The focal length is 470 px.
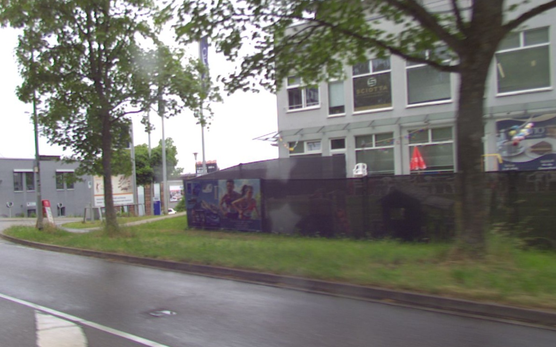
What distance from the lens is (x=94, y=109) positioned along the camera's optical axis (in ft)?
48.3

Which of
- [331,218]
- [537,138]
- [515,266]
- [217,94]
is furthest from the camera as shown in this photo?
[537,138]

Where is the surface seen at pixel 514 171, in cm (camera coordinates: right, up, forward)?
(929, 6, 2025)

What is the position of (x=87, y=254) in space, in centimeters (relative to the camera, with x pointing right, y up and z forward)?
(-464, -193, 1086)

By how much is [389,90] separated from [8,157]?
43.6 meters

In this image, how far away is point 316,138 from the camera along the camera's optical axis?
2522 centimetres

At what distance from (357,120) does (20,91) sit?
1575cm

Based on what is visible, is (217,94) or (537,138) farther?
(537,138)

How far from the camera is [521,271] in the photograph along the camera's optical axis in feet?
21.9

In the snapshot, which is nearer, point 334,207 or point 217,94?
point 217,94

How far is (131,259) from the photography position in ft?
32.3

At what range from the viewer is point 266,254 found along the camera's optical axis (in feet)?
28.3

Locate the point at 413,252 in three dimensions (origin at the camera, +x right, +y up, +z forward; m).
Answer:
(2.28, -1.32, 8.39)

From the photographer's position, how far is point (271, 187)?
15.2m

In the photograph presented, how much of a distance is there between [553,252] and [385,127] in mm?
15450

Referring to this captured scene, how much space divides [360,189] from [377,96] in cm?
1130

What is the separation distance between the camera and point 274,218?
15157mm

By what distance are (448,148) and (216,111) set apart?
1275 centimetres

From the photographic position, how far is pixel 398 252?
331 inches

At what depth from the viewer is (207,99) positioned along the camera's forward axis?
45.3 feet

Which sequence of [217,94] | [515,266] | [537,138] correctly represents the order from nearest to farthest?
1. [515,266]
2. [217,94]
3. [537,138]

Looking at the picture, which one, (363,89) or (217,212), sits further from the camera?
(363,89)

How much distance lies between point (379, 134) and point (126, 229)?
14.6 m
